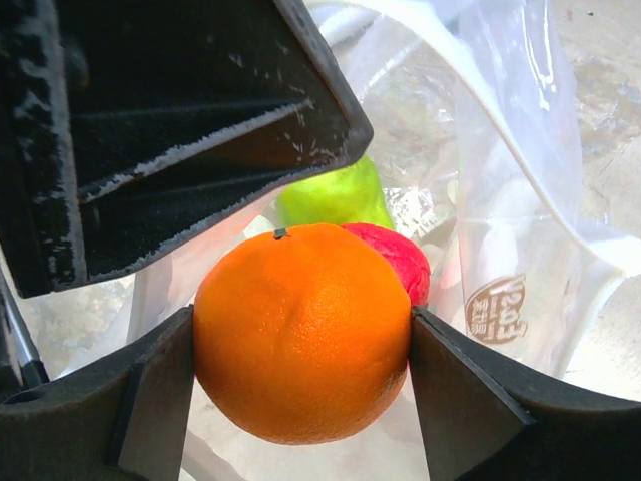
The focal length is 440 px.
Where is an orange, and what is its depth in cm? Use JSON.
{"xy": [302, 315], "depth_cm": 11.4}
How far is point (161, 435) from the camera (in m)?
0.10
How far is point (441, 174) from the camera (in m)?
0.33
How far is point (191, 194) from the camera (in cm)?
9.3
